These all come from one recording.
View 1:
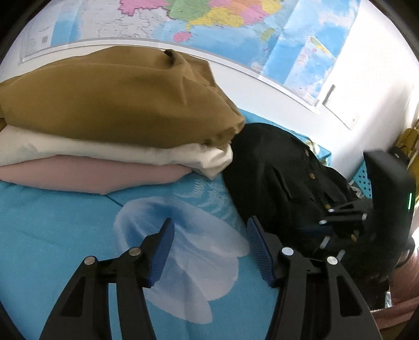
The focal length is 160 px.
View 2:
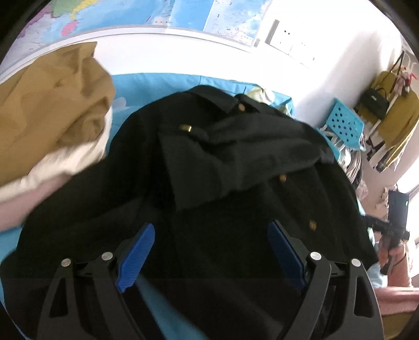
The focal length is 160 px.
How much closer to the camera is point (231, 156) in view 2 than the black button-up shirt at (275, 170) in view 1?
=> 4.0 centimetres
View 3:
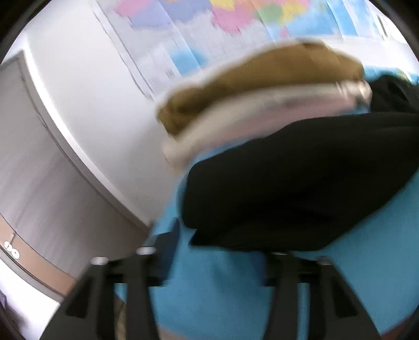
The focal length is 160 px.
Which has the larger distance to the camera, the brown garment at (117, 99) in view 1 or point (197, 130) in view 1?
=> point (197, 130) in view 1
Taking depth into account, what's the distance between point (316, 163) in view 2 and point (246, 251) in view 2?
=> 23.1 centimetres
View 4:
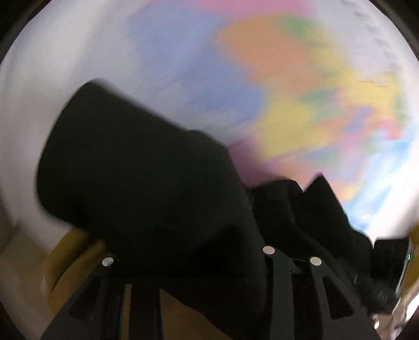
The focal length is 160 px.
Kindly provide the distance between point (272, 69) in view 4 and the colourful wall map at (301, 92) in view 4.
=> 5.8 centimetres
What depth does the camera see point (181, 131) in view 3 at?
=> 27.0 centimetres
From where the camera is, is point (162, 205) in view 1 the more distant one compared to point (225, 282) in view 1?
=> yes
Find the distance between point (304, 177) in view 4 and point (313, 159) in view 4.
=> 3.7 centimetres
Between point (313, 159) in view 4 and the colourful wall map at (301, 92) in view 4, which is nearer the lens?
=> the colourful wall map at (301, 92) in view 4
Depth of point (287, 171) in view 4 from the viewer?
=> 25.6 centimetres
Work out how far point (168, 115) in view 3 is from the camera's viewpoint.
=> 24.8 centimetres
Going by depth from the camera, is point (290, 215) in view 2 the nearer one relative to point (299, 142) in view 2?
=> yes
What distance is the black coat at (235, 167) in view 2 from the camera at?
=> 16.5 centimetres
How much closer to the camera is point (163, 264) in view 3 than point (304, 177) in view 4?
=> 18.6 centimetres
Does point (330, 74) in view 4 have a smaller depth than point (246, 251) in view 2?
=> no
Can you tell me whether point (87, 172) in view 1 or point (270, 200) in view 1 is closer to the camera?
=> point (87, 172) in view 1
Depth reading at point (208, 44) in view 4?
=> 17.0 centimetres
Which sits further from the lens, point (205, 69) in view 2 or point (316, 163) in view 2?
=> point (205, 69) in view 2
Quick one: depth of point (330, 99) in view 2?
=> 55.9 centimetres
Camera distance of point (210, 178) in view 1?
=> 19.8 centimetres
